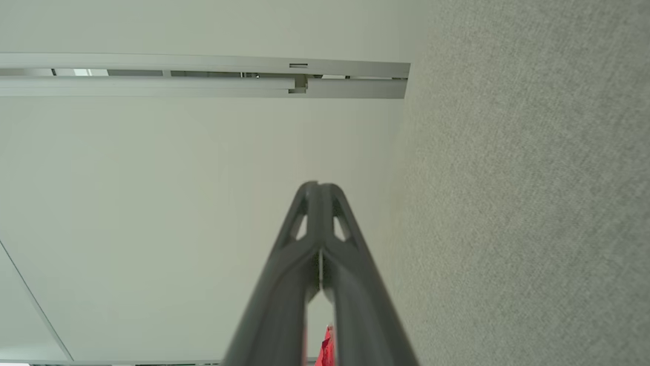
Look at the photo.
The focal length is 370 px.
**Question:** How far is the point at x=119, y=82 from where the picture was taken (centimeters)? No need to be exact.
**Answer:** Around 65 cm.

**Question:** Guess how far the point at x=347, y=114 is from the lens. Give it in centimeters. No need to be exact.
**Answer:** Around 76 cm.

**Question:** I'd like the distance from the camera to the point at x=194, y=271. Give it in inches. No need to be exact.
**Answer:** Around 38 in.

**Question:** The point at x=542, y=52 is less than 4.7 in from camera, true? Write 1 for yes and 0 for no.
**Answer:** 0

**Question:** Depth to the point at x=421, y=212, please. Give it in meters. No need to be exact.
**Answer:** Around 0.35 m.

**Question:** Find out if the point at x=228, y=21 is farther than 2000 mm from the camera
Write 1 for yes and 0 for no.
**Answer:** 0

